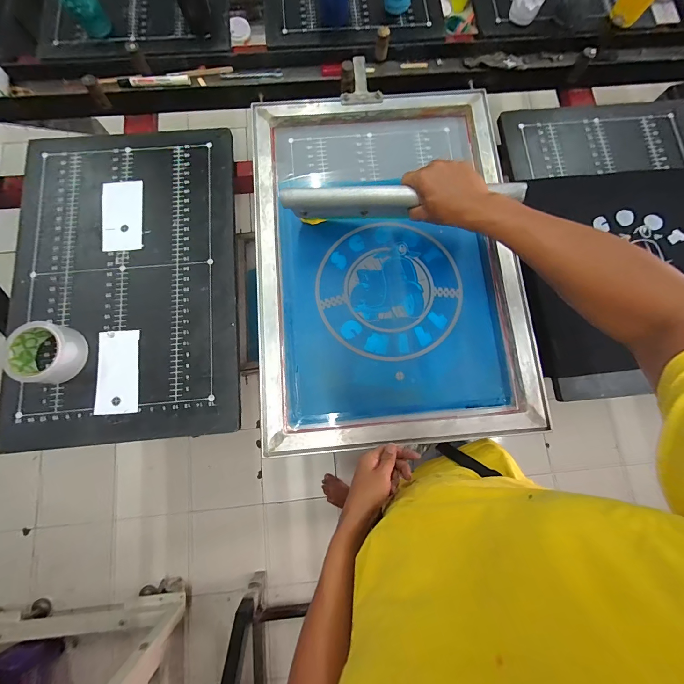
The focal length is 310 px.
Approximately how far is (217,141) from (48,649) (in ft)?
6.315

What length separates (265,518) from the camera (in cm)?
133.3

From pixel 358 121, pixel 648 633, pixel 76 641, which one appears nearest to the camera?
pixel 648 633

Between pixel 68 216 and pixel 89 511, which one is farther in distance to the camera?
pixel 89 511

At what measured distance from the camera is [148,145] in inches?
24.47

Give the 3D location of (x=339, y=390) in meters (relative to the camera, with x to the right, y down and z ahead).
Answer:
(-0.004, 0.084, 0.540)

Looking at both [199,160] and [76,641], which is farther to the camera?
[76,641]

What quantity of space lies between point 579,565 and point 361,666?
0.179m

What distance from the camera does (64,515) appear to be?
1.414m

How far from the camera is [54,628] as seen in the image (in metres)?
1.221

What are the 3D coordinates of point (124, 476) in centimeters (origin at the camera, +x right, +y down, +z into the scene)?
(-96.2, 59.4, 137.4)

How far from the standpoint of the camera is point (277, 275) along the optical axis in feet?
1.838

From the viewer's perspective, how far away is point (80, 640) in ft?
4.184

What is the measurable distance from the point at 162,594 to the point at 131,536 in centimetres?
31.3

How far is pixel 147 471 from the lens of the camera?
4.506 ft

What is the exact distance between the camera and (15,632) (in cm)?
115.7

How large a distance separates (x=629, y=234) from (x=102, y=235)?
3.355ft

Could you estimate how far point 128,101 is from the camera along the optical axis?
2.127 feet

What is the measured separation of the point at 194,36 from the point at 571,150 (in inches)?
33.27

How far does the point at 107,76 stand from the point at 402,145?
637 mm

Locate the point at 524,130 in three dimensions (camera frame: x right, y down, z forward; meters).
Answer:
(0.380, -0.441, 0.648)

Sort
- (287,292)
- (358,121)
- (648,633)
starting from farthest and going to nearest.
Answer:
(358,121) > (287,292) > (648,633)

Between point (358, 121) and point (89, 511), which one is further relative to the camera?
point (89, 511)
